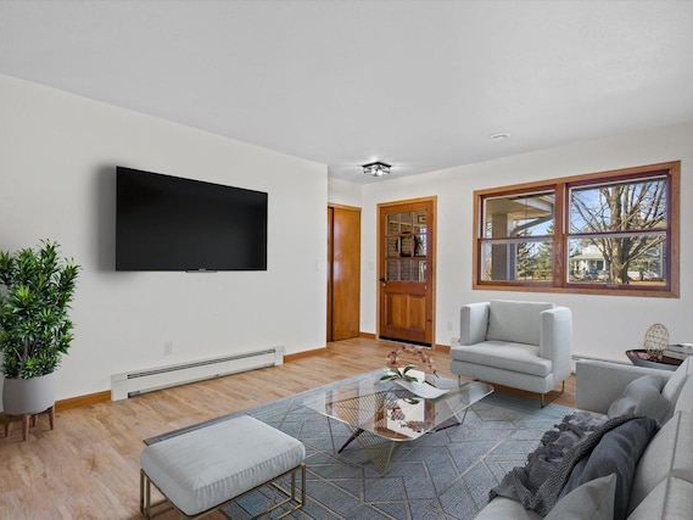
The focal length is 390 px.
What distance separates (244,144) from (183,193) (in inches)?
38.8

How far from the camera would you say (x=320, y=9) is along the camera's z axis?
2.04m

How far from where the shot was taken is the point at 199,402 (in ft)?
10.8

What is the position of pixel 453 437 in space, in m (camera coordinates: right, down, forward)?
(0.72, 1.19, 2.61)

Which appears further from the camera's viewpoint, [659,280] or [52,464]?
[659,280]

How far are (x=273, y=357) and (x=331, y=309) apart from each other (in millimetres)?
1621

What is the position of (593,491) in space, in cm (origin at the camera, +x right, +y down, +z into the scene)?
(57, 54, 91)

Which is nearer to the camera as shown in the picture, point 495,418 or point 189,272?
point 495,418

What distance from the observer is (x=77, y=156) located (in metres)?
3.17

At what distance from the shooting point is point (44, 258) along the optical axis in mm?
2695

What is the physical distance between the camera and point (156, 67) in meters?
2.68

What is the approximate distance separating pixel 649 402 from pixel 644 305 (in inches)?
104

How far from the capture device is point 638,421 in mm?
1287

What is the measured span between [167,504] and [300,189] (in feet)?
12.1

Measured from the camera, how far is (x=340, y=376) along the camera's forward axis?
4.08 metres

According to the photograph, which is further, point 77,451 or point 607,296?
point 607,296

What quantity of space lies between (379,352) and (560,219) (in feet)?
8.99

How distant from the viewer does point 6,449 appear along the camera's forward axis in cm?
244

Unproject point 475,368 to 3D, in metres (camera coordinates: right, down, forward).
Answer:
(1.15, 0.97, 3.48)

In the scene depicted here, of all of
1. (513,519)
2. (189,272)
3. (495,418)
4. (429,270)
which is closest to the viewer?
(513,519)

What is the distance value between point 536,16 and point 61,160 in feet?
11.4

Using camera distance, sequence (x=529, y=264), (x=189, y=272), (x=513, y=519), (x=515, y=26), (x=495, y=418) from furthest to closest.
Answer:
(x=529, y=264) → (x=189, y=272) → (x=495, y=418) → (x=515, y=26) → (x=513, y=519)

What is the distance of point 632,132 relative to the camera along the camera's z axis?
3.87 m
